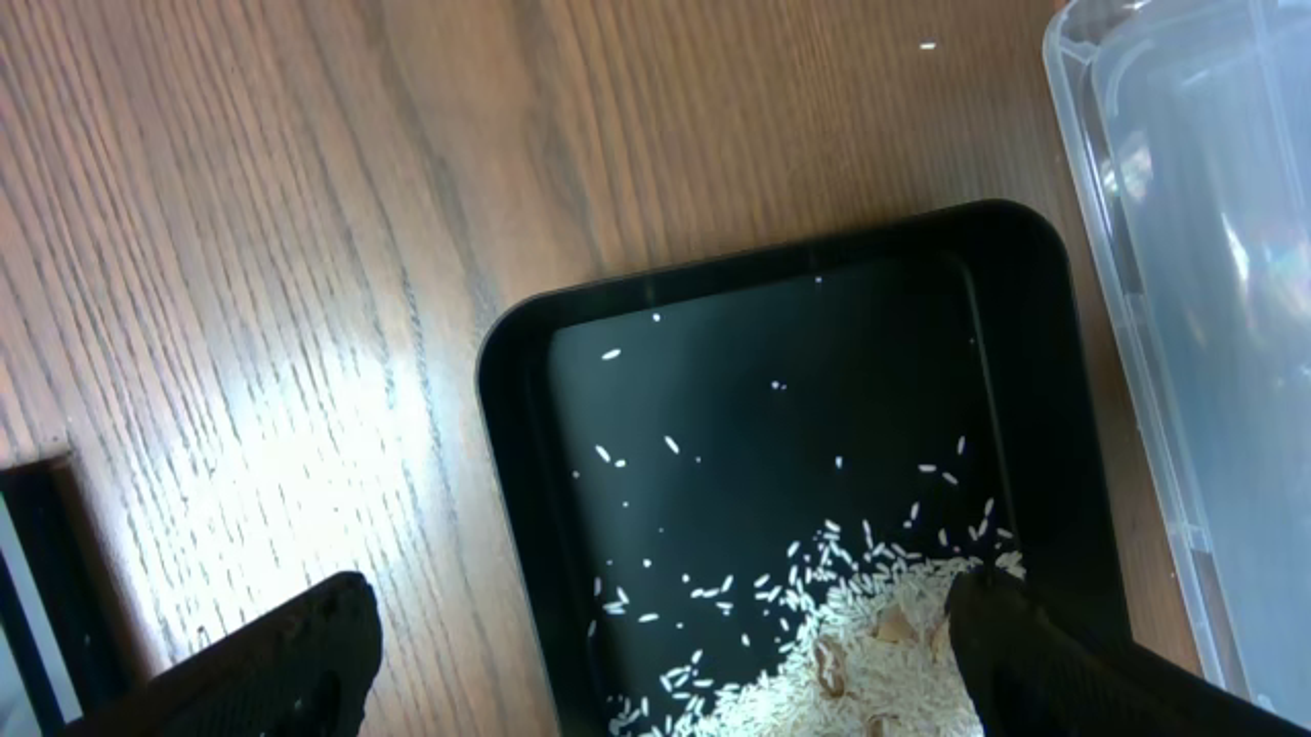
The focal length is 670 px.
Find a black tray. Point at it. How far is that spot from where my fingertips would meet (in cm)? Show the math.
Where the fingertips would meet: pixel (654, 604), depth ≈ 9.5 cm
Black tray: pixel (908, 320), depth ≈ 24.2 cm
Forward = object depth - fingertip depth = 24.2 - 9.5 = 14.7 cm
Right of the fingertips ≈ 9.1 cm
Down from the fingertips ≈ -5.2 cm
Distance = √(forward² + right² + down²) = √(14.7² + 9.1² + (-5.2)²) = 18.1 cm
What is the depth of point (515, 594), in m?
0.237
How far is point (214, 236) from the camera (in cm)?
22.1
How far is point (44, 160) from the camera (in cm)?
21.5
